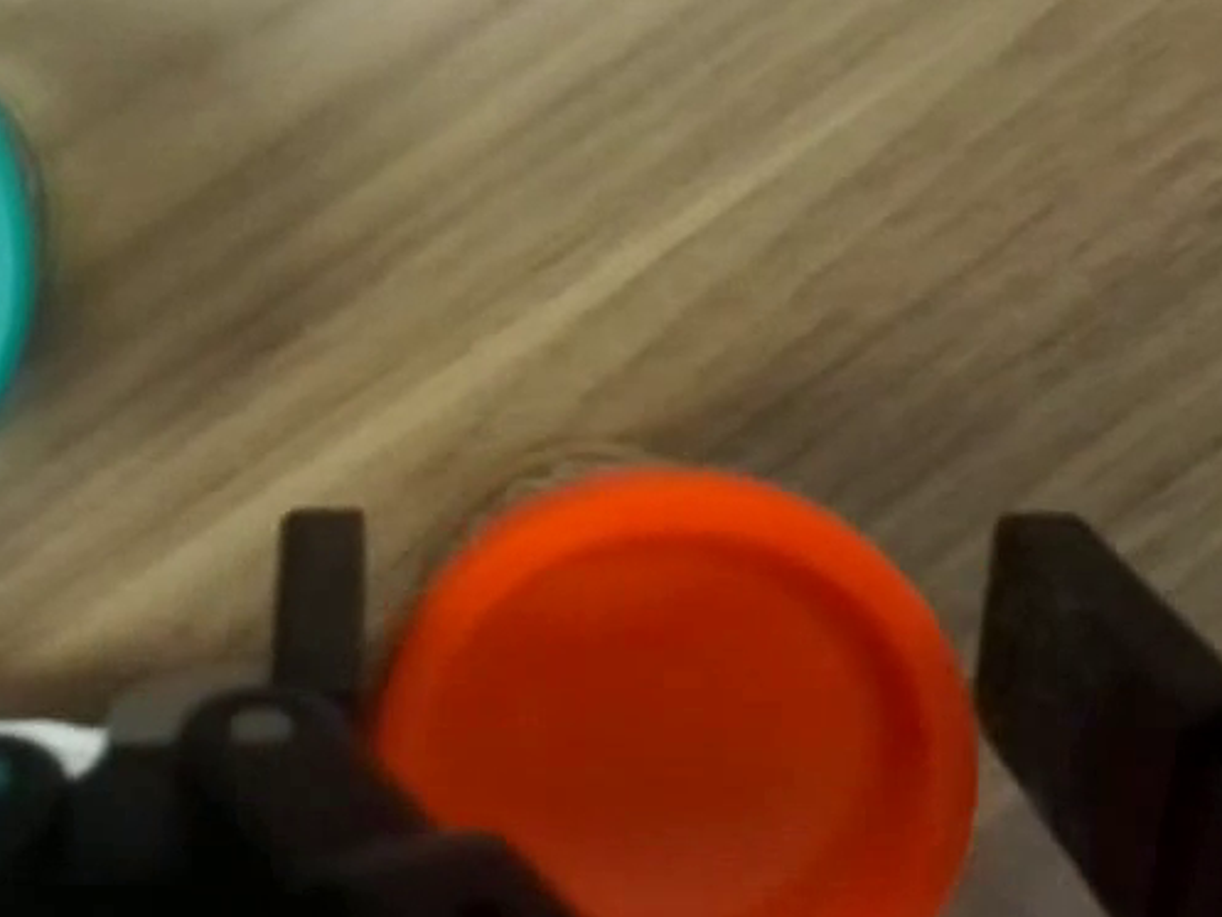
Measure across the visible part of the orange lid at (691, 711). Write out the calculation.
True span ≈ 5.1 cm
Endpoints: (470, 541), (944, 905)
Apparent span = √((944 - 470)² + (905 - 541)²) = 598 px
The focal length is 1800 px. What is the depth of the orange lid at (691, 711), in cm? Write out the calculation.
Depth = focal length · true span / apparent span = 1800 · 5.1 / 598 = 15.4 cm
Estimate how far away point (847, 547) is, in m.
0.15
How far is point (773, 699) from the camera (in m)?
0.15
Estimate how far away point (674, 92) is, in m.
0.20
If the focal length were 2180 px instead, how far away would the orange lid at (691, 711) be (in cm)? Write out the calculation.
Depth = focal length · true span / apparent span = 2180 · 5.1 / 598 = 18.6 cm
